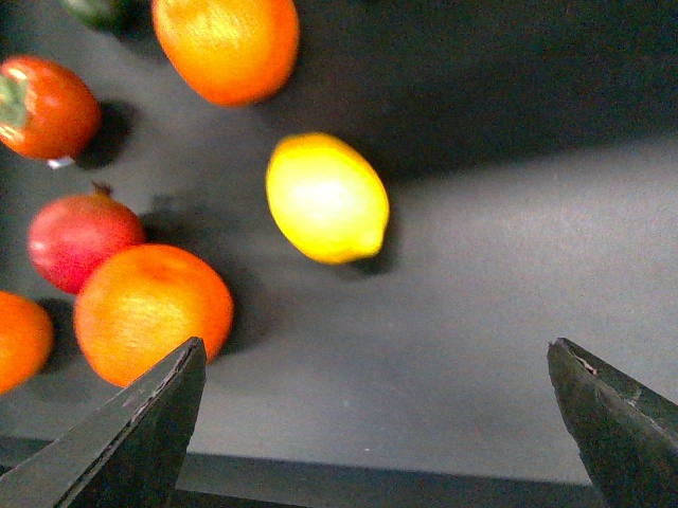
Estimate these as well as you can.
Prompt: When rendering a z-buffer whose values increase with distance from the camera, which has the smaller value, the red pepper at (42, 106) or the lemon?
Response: the lemon

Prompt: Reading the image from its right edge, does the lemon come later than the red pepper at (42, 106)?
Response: no

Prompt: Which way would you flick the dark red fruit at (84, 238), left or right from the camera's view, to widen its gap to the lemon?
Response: left

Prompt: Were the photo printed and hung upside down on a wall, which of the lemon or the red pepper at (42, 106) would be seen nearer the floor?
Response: the red pepper

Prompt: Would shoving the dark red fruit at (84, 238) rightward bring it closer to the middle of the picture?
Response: yes

